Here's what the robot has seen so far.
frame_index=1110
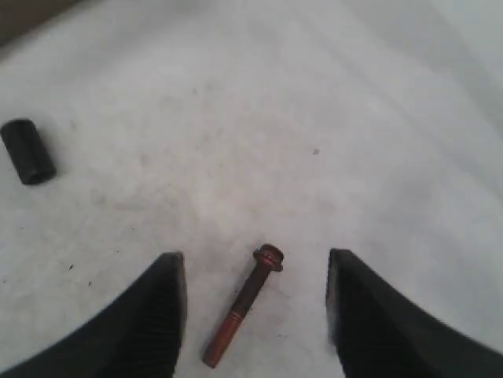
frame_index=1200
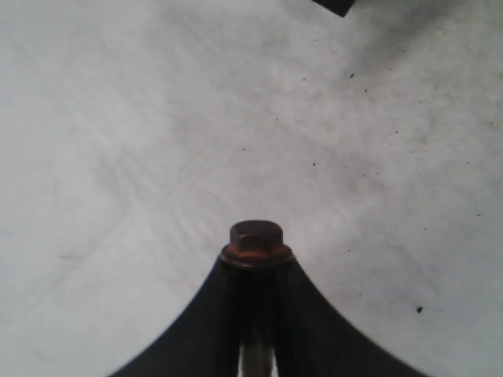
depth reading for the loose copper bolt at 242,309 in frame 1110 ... 20.2 centimetres
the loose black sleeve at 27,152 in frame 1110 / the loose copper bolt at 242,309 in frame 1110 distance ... 13.4 centimetres
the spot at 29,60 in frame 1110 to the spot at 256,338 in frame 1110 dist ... 19.9 centimetres
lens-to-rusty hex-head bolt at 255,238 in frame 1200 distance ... 10.6 centimetres
